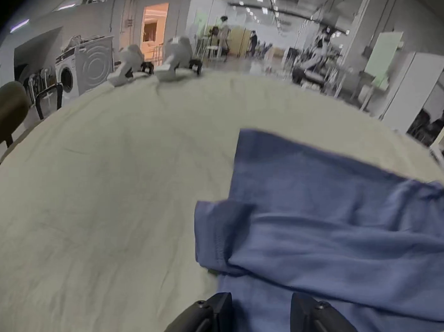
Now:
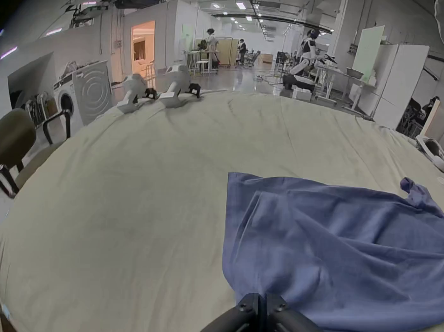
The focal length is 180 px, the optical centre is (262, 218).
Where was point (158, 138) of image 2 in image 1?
[136, 111]
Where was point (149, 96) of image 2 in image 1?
[145, 70]
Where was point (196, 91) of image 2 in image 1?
[197, 68]
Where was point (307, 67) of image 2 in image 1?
[318, 64]
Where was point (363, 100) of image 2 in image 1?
[373, 103]
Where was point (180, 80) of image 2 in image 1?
[179, 52]
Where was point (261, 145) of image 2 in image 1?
[264, 127]
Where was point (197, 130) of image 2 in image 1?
[185, 104]
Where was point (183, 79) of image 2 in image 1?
[183, 52]
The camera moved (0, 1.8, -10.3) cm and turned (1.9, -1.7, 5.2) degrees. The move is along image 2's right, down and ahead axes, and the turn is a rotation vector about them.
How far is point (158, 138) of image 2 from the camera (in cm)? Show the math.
Match in image 1: (136, 111)
Lens distortion: too large to triangulate
Estimated depth ≈ 38.5 cm
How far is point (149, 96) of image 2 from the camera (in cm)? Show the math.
Match in image 1: (145, 70)
Lens distortion: too large to triangulate
Estimated depth ≈ 63.6 cm
